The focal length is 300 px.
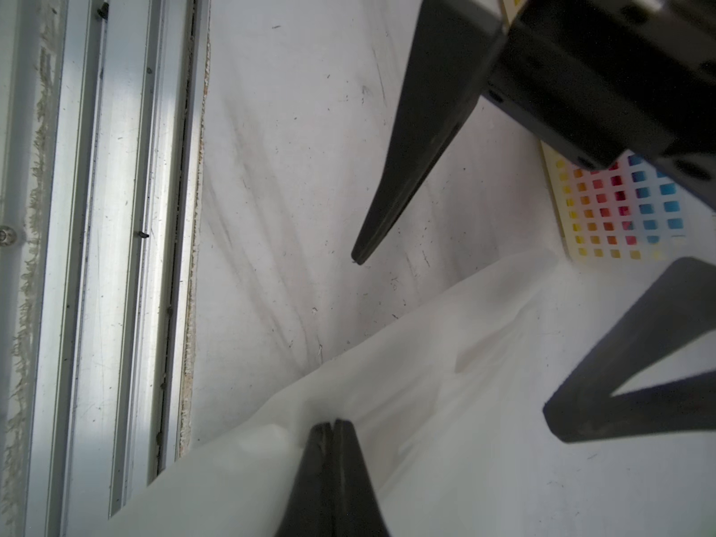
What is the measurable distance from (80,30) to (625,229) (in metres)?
0.378

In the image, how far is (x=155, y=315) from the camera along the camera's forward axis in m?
0.168

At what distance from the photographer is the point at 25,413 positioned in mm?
143

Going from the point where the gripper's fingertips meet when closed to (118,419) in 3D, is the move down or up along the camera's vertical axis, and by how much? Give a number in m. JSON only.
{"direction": "down", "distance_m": 0.030}

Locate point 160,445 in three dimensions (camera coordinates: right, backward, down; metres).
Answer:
(-0.117, -0.168, 0.098)

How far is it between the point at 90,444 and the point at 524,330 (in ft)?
1.070

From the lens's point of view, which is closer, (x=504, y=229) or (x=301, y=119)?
(x=301, y=119)

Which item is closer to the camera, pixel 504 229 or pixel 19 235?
pixel 19 235

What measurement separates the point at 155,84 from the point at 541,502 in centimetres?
43.8

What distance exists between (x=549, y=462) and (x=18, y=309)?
0.416 m

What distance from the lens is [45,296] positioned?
0.147m

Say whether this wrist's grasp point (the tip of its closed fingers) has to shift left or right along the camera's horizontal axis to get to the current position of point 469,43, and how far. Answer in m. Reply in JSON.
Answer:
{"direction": "right", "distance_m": 0.035}

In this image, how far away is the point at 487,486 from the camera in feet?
0.877

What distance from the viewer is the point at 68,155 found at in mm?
152

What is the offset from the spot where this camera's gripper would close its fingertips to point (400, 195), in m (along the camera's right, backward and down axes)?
(0.021, -0.007, -0.073)

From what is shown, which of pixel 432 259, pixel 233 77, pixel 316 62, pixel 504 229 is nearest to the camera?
pixel 233 77

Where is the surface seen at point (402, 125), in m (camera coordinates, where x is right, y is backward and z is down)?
(0.013, -0.093, -0.041)

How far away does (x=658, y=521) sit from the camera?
1.206ft

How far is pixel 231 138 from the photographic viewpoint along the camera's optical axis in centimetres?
18.6

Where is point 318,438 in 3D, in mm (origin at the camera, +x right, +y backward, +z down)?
(-12, -88, 47)

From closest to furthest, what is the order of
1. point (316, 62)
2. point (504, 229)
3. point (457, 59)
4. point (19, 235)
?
point (457, 59) → point (19, 235) → point (316, 62) → point (504, 229)

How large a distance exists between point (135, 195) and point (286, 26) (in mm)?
144

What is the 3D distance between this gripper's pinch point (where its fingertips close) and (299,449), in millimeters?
54

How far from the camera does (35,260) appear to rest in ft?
0.477

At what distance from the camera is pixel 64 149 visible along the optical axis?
5.96 inches

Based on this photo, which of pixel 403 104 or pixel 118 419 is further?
pixel 118 419

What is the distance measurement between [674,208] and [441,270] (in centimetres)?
14.7
